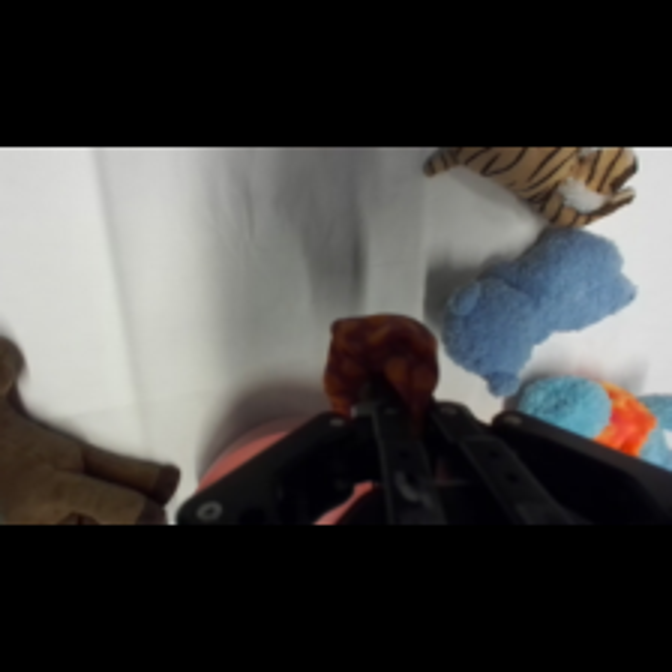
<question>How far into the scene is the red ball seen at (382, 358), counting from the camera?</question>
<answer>0.142m</answer>
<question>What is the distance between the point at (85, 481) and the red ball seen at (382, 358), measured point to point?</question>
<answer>0.257m</answer>
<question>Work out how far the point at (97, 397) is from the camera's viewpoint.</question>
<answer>0.293m</answer>
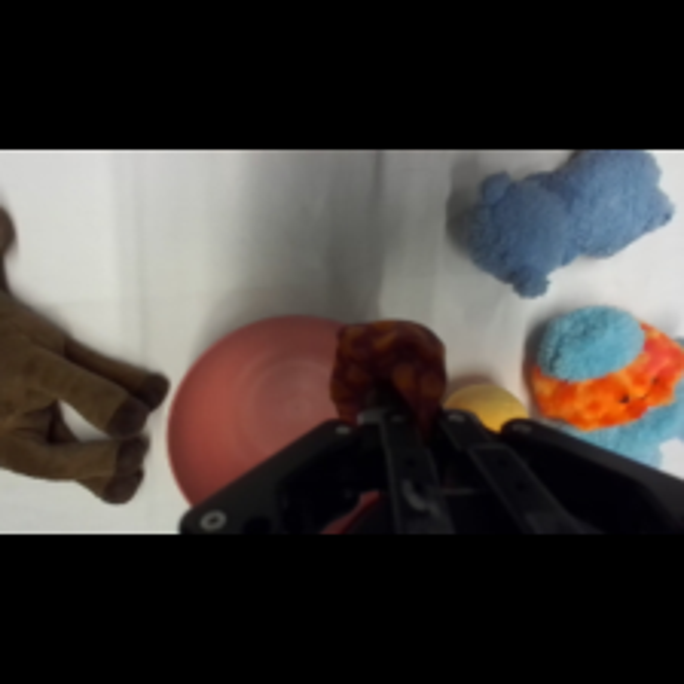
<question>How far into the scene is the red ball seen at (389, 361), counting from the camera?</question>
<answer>0.141m</answer>
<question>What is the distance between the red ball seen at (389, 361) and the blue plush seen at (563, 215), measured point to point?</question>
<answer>0.189m</answer>
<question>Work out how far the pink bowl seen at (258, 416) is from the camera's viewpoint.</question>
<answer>0.306m</answer>
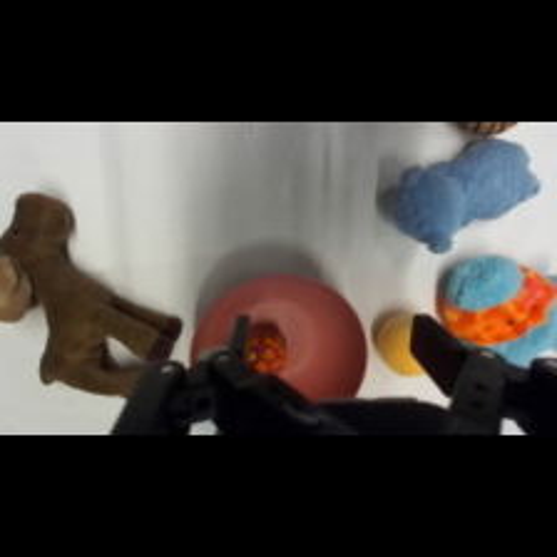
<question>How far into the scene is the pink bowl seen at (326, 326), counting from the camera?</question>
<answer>0.338m</answer>
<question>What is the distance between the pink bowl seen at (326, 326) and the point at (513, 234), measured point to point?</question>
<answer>0.250m</answer>
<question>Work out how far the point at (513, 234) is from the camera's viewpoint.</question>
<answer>0.358m</answer>
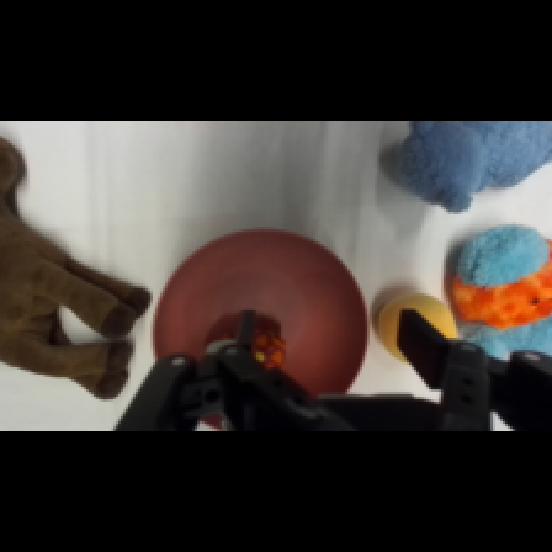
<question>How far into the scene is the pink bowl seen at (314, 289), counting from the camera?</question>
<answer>0.285m</answer>
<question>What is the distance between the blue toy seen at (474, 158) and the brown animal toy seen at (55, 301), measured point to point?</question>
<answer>0.344m</answer>
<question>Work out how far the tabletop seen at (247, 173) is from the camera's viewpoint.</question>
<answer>0.278m</answer>
